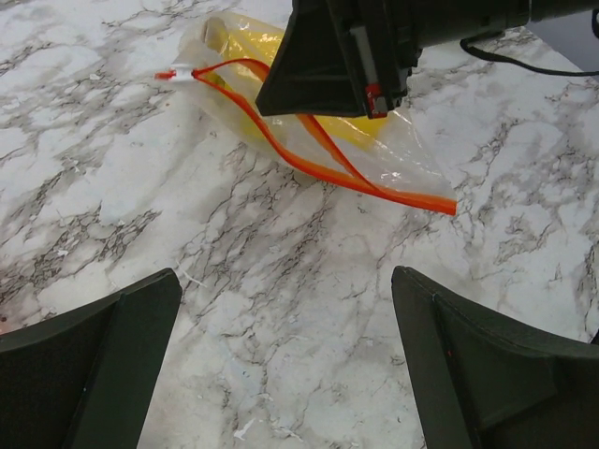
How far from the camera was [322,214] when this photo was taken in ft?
1.23

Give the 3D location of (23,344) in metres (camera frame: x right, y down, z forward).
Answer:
(-0.056, 0.023, 0.072)

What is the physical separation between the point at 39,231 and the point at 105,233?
0.190ft

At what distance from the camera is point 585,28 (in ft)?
1.65

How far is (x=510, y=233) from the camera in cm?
39.2

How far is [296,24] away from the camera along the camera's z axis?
7.51 inches

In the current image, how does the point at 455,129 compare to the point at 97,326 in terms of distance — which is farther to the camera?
the point at 455,129

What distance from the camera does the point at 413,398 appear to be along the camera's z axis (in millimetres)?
318

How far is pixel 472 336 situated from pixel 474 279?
31.7 cm

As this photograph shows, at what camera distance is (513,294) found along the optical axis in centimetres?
36.6

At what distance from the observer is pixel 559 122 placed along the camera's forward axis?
18.13 inches

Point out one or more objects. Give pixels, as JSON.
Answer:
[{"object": "bag", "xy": [342, 152]}]

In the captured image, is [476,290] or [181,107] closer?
[476,290]

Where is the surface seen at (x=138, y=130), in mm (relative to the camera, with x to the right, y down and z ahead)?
(-173, -105, 386)

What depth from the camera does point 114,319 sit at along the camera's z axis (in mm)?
97

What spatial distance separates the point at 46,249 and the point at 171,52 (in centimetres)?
25.9

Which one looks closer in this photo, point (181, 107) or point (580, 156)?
point (181, 107)

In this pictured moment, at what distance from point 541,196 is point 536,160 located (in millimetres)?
49
